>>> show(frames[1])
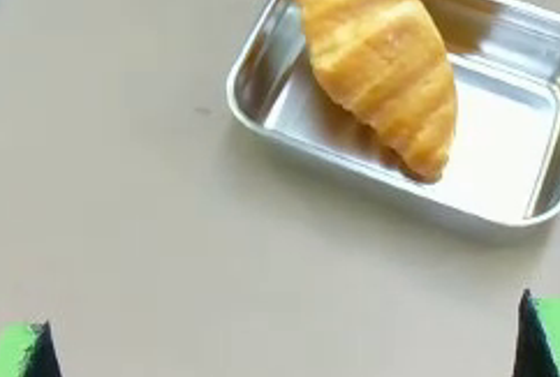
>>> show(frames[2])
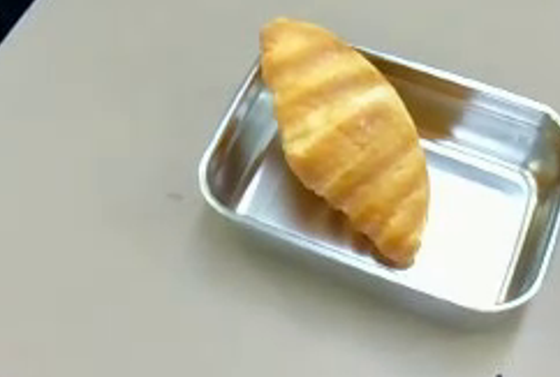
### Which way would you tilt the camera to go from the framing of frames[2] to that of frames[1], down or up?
down

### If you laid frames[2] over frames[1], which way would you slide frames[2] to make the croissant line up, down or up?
up

